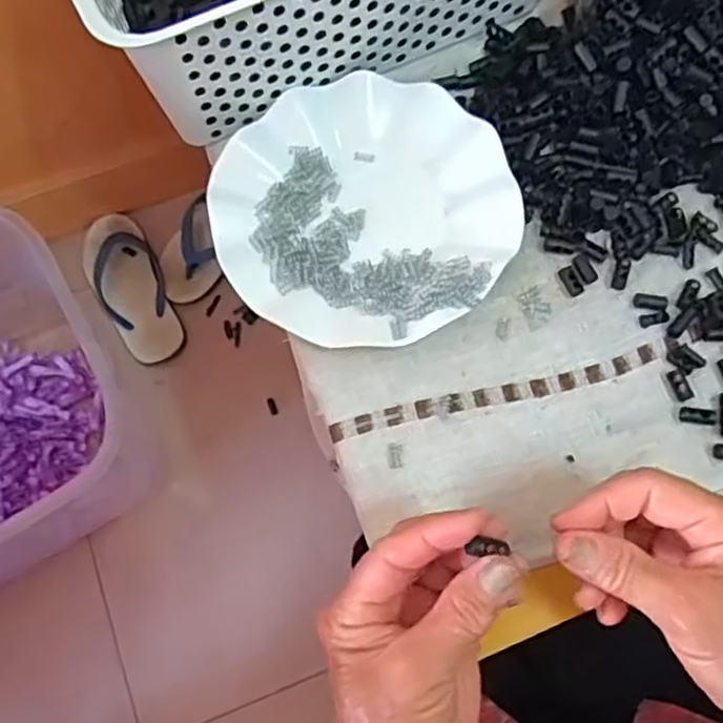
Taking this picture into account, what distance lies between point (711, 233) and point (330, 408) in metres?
0.259

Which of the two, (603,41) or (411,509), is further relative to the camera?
(603,41)

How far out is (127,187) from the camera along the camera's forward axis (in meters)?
1.054

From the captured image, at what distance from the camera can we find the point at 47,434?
88.1 centimetres

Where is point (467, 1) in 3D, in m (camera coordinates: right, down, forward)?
(0.068, -0.232, 0.446)

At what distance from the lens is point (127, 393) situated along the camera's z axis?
909 millimetres

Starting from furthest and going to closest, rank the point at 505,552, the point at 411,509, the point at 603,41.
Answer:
the point at 603,41 > the point at 411,509 > the point at 505,552

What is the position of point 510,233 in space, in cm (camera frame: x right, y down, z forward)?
(8.9, -7.6, 41.4)

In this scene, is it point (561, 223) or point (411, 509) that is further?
point (561, 223)

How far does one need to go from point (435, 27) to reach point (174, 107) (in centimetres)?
17.8

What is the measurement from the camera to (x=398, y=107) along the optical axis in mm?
454

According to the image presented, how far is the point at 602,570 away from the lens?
0.983ft

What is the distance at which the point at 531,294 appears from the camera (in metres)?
0.420

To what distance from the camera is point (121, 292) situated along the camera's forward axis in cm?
94.9

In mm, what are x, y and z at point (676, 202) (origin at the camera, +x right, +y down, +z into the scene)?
(197, -99, 433)

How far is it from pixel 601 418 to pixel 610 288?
8.2 centimetres

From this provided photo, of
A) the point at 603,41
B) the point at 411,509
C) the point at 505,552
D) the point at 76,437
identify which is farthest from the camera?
the point at 76,437

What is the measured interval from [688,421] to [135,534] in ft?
2.292

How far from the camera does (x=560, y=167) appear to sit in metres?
0.445

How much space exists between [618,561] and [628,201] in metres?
0.237

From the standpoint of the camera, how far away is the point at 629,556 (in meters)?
0.300

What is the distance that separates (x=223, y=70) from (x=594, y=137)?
229mm

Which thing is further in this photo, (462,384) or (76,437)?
(76,437)
